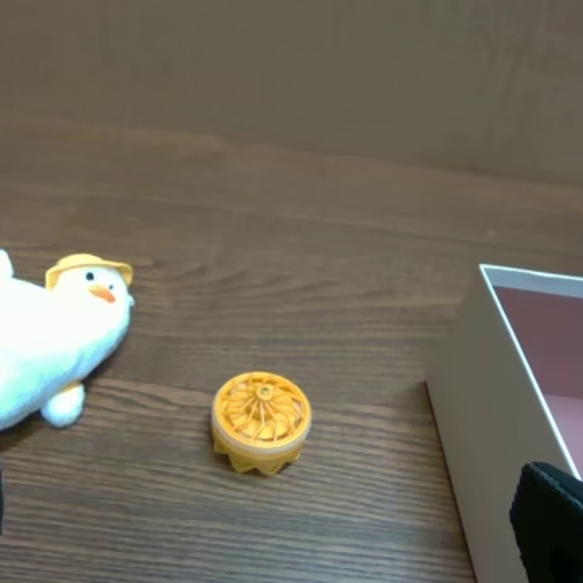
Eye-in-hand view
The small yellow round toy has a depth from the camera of 27.5 centimeters.
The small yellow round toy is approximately 5.0 centimeters in width.
